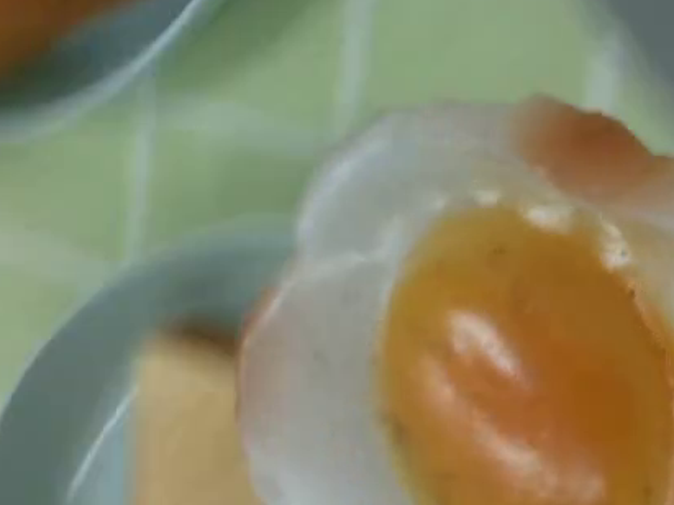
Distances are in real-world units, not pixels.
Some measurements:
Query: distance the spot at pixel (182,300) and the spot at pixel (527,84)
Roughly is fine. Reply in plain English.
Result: approx 8 centimetres
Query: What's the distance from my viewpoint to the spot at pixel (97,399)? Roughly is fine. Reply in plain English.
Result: Somewhere near 30 centimetres.
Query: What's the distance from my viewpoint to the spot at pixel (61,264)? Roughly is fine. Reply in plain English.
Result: It's roughly 31 centimetres from the lens.
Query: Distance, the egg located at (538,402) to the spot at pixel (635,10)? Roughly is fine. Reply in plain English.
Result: I get 10 centimetres.
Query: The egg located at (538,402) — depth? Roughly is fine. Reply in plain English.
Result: That's 13 centimetres.
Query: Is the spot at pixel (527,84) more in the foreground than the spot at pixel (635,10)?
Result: no
